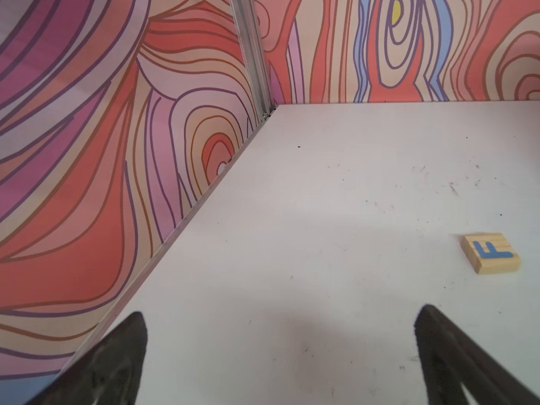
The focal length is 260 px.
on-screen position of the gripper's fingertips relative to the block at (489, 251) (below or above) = below
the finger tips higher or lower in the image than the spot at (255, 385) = higher
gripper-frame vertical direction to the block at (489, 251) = down
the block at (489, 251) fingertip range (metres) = 0.222
